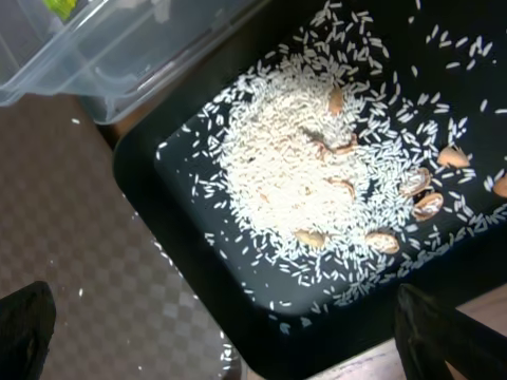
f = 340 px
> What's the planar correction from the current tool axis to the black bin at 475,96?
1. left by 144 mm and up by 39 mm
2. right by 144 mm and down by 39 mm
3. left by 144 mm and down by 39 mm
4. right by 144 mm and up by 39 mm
4
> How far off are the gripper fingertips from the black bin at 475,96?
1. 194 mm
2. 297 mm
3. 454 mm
1
